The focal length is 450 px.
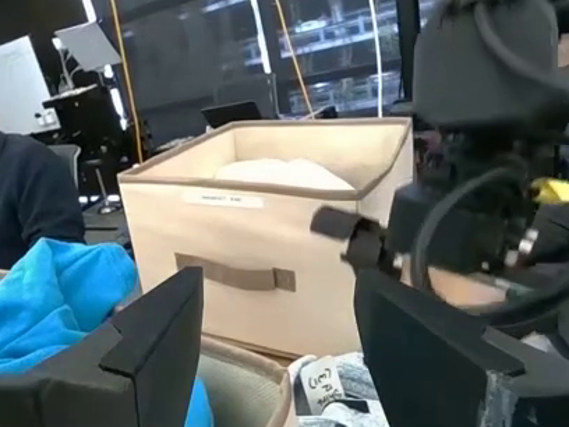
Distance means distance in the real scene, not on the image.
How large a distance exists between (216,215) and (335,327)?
0.569ft

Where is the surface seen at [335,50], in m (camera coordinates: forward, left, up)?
(3.196, -0.341, 1.130)

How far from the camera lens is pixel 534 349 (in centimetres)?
7.0

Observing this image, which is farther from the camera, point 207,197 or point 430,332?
point 207,197

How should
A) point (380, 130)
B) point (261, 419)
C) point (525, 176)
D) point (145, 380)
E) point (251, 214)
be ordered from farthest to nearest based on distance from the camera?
point (380, 130)
point (251, 214)
point (525, 176)
point (261, 419)
point (145, 380)

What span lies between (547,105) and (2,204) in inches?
42.81

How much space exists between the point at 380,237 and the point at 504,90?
126 millimetres

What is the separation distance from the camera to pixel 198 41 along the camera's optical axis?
3.337m

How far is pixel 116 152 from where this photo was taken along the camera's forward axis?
2.470m

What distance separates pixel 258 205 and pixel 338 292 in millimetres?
119

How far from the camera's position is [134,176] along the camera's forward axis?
1.716ft

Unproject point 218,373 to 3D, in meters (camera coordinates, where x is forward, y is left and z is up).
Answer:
(0.239, 0.036, -0.085)

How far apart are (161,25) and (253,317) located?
11.009 ft

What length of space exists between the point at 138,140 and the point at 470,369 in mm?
2554

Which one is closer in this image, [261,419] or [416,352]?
[416,352]

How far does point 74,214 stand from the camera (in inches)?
41.73

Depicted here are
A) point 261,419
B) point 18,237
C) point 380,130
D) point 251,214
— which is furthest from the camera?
point 18,237

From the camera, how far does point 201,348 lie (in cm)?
24.6

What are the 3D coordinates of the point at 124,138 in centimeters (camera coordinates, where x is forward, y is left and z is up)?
(249.4, 91.9, 42.8)

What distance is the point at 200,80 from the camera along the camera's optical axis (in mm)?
3408

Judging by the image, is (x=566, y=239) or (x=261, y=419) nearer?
(x=261, y=419)

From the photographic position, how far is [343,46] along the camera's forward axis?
3177mm

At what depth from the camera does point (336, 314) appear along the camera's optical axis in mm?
481
